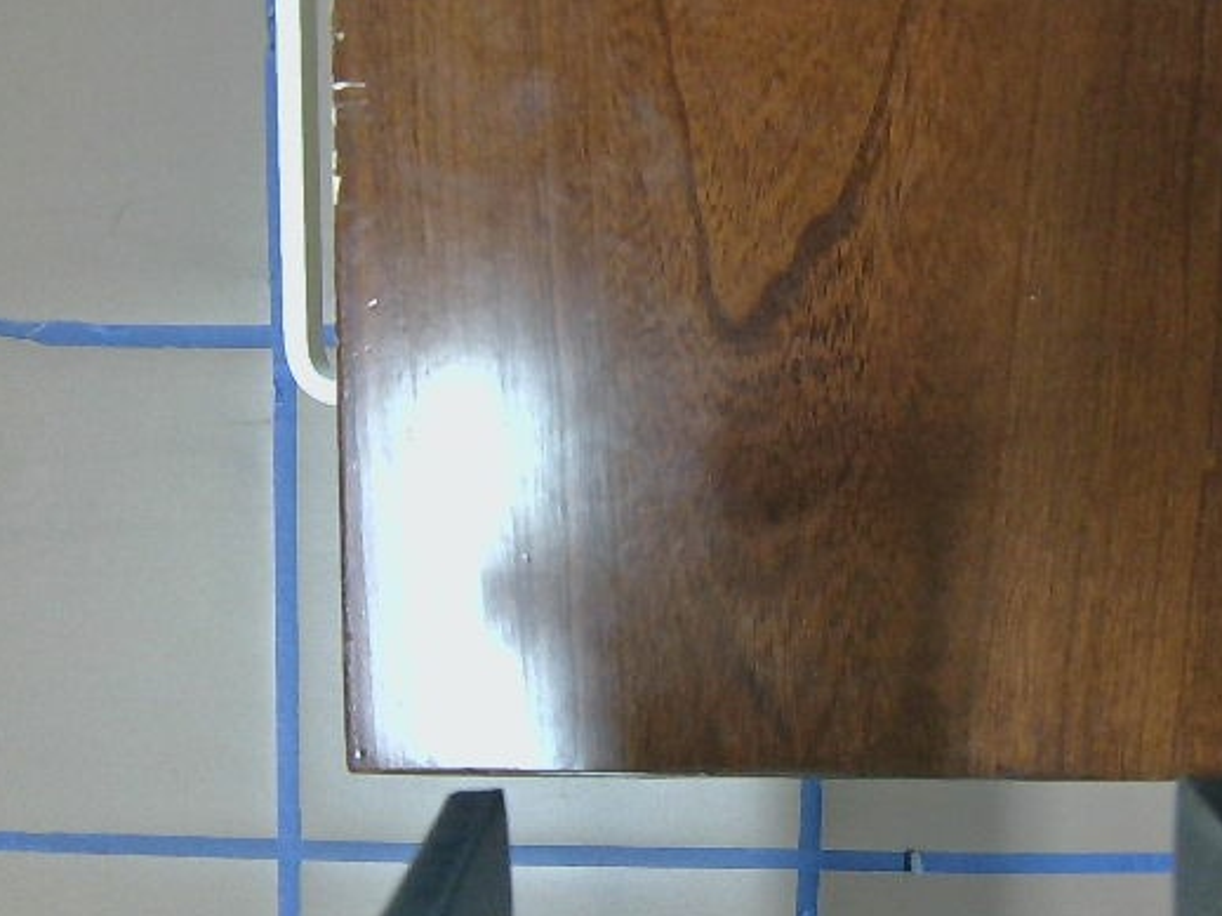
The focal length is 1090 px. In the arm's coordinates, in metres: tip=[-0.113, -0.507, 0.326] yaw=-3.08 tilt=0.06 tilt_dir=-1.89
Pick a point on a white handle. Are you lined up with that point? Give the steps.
White handle: at (304, 359)
Where the gripper would land: (789, 611)
Error right in the picture ≈ -0.142 m
Error up in the picture ≈ 0.068 m
Picture right, in the arm's axes = (cos(yaw), sin(yaw)) = (cos(-3.08), sin(-3.08)) = (-0.998, -0.062)
Picture up, in the arm's axes = (-sin(yaw), cos(yaw)) = (0.062, -0.998)
Move = error right × picture right + error up × picture up = -0.142 × (-0.998, -0.062) + 0.068 × (0.062, -0.998) = (0.146, -0.059) m
Goal = tip + move = (-0.113, -0.507) + (0.146, -0.059) = (0.033, -0.566) m
Distance to move = √(0.146² + (-0.059)²) = 0.157 m
Lined up (within 0.02 m)? 0.157 ≥ 0.02, so no
